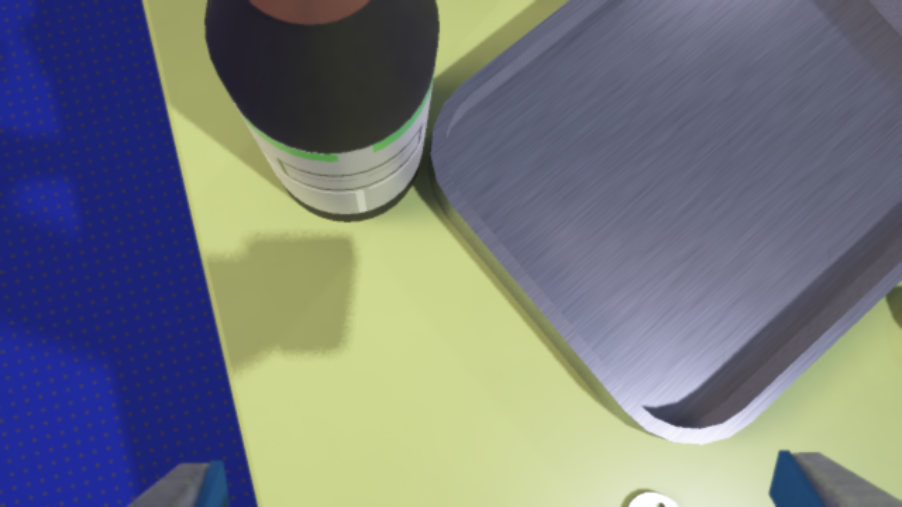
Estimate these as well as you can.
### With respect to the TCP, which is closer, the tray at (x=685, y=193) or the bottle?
the bottle

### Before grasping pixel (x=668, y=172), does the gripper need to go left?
no

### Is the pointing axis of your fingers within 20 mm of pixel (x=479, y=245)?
no

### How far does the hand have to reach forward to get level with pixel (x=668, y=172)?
171 mm

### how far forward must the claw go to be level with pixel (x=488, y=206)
161 mm

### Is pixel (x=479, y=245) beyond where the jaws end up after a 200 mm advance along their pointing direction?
no

